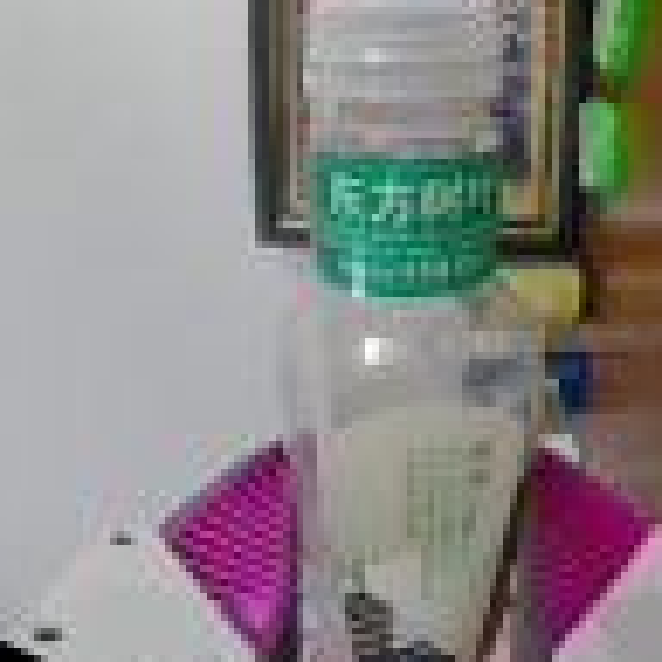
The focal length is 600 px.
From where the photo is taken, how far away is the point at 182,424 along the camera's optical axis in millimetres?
846

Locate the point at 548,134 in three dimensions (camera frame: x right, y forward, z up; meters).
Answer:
(0.214, 0.544, 0.190)

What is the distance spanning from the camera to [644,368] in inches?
16.73

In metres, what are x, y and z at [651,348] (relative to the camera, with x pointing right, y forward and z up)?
(0.238, 0.410, -0.021)

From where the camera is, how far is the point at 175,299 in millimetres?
766

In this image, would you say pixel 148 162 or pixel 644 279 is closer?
pixel 644 279

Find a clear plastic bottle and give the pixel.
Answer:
[417,306]

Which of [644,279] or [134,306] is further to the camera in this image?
[134,306]

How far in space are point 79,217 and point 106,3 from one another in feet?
0.900

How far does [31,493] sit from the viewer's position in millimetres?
964

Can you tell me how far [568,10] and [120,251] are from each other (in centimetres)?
60.2

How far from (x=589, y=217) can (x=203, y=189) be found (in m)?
0.441

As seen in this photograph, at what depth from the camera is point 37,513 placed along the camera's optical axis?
987mm

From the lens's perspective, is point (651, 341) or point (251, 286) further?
point (251, 286)

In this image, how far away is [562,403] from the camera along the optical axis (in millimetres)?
581

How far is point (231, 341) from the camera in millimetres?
781

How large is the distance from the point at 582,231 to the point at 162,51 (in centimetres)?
51.8

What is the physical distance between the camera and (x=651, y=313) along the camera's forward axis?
16.08 inches
